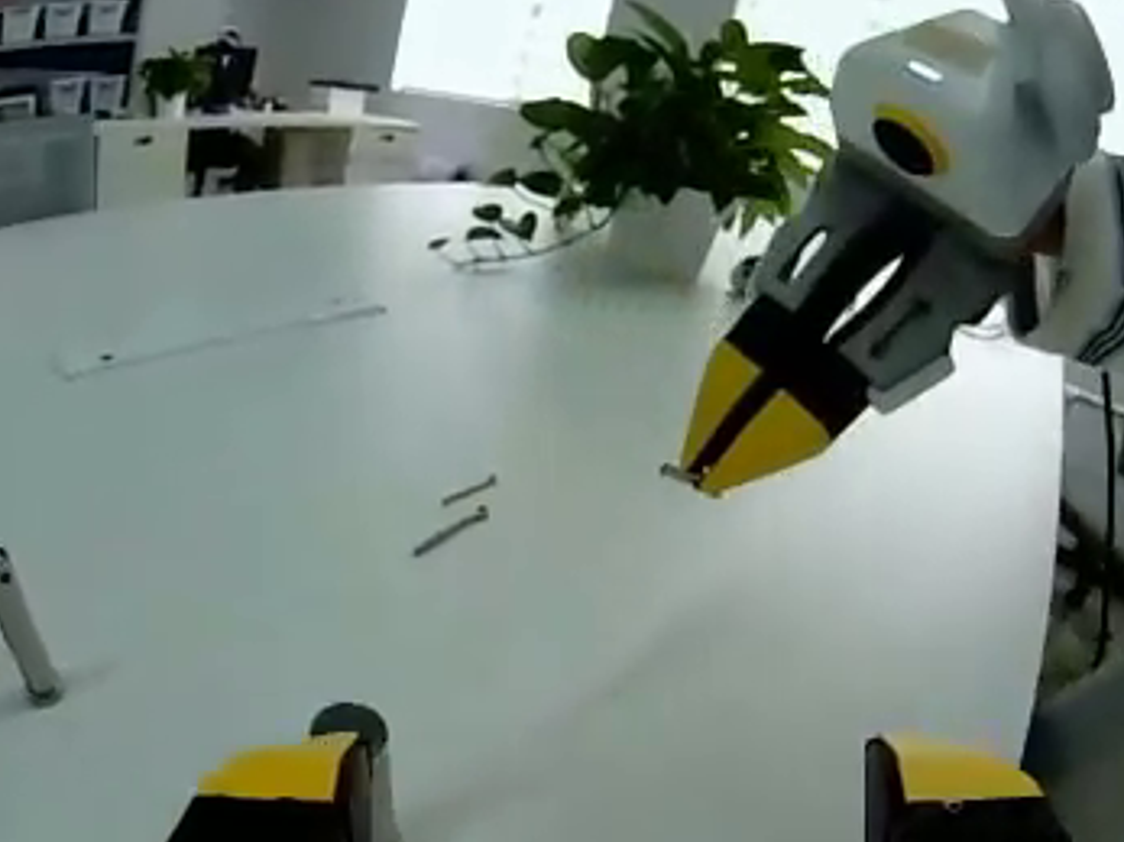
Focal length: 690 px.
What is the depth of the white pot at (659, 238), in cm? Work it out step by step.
True size ≈ 13.3 cm
Edges: (609, 226), (711, 241)
Apparent size = √((711 - 609)² + (241 - 226)²) = 103 px
Depth = focal length × true size / apparent size = 690 × 13.3 / 103 = 89.1 cm
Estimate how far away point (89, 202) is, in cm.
77.1
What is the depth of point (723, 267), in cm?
105.9
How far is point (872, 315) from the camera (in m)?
0.214
